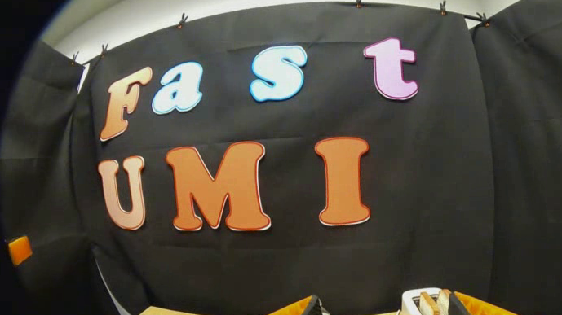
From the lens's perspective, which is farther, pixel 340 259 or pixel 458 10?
pixel 458 10

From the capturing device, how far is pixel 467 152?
729mm

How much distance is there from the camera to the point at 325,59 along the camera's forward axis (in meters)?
0.857

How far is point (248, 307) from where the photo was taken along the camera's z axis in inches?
31.99

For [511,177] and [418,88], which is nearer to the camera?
[511,177]

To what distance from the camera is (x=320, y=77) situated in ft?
2.787

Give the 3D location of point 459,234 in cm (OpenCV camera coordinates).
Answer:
(59.8, 30.1, 70.0)

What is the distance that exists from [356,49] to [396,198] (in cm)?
62.2

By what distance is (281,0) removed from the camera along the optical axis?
0.936 meters

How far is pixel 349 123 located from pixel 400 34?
48.2cm

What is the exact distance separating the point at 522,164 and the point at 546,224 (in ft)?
0.815

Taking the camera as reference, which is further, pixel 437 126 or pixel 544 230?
pixel 437 126

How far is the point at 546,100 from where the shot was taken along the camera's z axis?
46.8cm

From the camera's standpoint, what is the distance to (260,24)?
0.917 meters

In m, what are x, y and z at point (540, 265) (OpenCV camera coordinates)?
(0.744, 0.372, 0.416)

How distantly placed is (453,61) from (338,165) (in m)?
0.659

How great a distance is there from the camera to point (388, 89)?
81.2cm

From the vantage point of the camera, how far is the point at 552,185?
431 millimetres

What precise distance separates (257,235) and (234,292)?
0.902 feet

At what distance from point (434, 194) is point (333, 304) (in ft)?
1.884

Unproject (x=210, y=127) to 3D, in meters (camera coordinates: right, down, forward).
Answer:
(-0.254, -0.119, 0.883)
